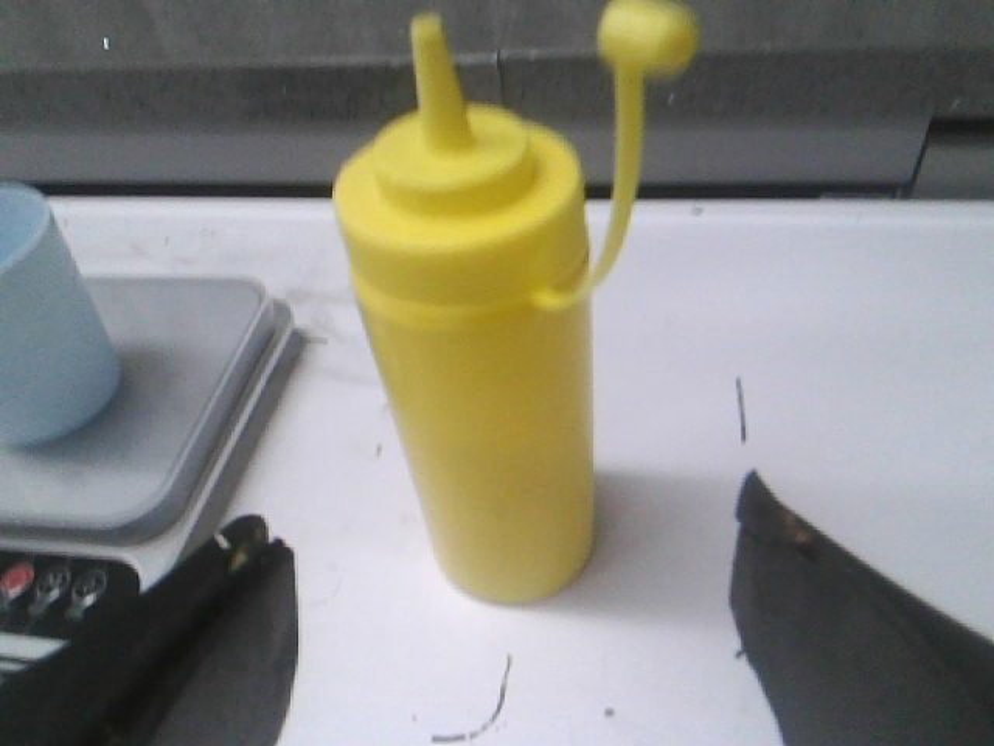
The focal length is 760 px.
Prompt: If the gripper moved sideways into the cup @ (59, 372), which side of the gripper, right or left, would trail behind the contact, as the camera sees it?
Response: Right.

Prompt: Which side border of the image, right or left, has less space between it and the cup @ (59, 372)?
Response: Left.

